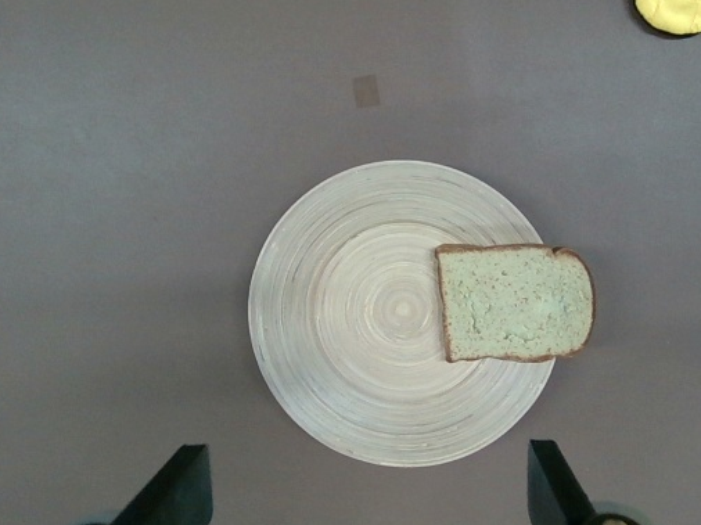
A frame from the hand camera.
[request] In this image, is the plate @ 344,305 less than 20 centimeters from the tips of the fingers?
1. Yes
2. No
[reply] 2. No
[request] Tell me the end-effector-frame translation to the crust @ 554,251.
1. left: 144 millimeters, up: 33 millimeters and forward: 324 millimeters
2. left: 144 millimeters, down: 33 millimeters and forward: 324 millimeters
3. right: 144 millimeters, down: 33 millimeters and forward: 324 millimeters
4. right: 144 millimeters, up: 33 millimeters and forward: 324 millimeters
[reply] 4. right: 144 millimeters, up: 33 millimeters and forward: 324 millimeters
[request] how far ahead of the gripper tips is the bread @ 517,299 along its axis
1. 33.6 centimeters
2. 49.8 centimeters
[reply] 1. 33.6 centimeters
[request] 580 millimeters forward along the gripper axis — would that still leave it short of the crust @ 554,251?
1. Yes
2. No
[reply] 2. No
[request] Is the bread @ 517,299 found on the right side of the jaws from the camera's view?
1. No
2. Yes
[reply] 2. Yes
